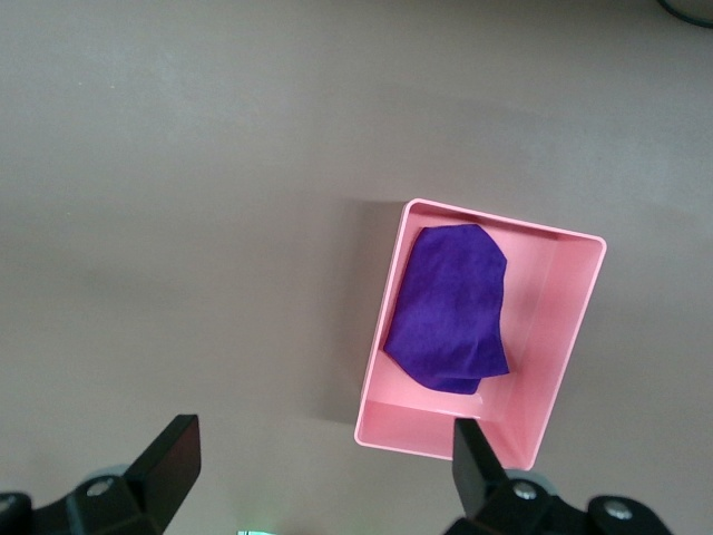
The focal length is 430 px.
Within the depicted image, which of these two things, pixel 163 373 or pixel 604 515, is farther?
pixel 163 373

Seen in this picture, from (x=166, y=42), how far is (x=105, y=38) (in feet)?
0.250

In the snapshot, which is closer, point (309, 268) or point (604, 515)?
point (604, 515)

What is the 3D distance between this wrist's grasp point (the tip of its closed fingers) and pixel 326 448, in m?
0.548

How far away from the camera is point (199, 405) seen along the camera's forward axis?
646 mm

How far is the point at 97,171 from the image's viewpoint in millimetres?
568

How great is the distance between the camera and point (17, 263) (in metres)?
0.595

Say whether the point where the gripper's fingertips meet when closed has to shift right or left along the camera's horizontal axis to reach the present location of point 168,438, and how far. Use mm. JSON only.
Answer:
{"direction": "left", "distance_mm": 47}

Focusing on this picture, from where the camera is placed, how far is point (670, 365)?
638 mm

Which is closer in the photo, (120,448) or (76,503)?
(76,503)

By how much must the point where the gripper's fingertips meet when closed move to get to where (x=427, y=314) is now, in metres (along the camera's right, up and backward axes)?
(0.105, -0.004, -0.438)

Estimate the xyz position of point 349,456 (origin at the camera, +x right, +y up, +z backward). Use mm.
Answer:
(-16, -291, -669)

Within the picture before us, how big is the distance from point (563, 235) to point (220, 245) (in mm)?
451

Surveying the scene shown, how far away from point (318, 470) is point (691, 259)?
63.2cm

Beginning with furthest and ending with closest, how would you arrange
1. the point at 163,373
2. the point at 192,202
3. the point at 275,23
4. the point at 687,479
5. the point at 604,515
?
the point at 687,479
the point at 163,373
the point at 192,202
the point at 275,23
the point at 604,515

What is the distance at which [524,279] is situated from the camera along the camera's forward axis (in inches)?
23.90

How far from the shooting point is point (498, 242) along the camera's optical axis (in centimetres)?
59.5

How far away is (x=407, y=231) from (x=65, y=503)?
51.9cm

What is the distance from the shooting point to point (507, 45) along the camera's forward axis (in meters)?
0.540

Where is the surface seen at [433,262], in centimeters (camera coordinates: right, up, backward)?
(10.2, 0.9, -58.9)

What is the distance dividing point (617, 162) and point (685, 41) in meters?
0.162

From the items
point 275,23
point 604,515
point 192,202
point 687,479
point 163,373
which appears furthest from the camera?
point 687,479

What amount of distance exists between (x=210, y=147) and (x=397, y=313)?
1.106 ft

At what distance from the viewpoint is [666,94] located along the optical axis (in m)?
0.555

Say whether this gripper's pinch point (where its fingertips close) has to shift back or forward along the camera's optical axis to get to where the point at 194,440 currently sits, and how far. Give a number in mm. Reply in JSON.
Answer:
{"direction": "back", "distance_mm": 20}

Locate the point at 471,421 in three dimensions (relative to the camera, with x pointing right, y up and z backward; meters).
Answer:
(0.036, -0.049, -0.139)

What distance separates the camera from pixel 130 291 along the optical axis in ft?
1.985
